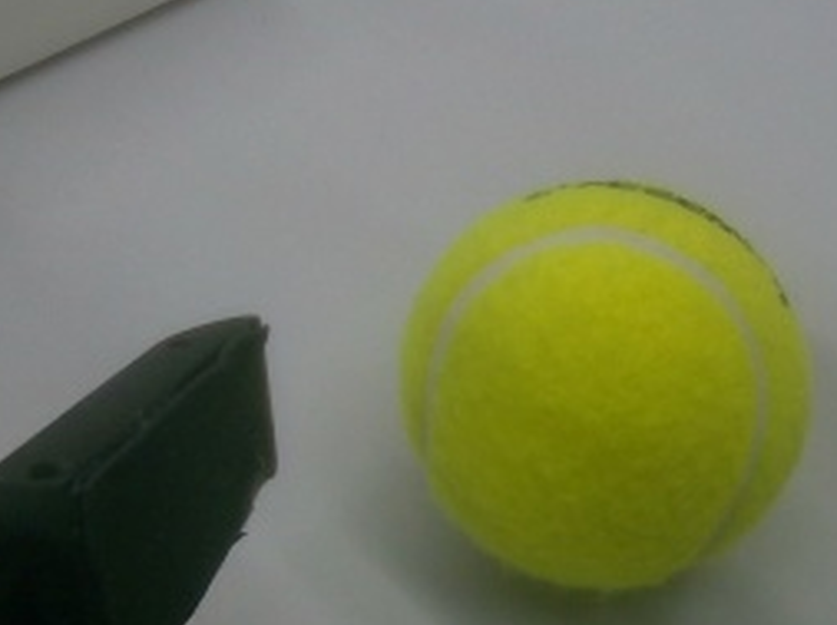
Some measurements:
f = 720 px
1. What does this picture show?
A yellow-green tennis ball sits on a plain pale grey surface, with a dark angular piece, likely a gripper finger, at the lower left.
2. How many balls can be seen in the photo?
There is one ball.
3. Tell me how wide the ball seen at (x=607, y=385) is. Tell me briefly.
Somewhere near 5.9 cm.
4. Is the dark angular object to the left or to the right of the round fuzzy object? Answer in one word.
Left
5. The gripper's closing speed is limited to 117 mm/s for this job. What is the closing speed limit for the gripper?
117 mm/s
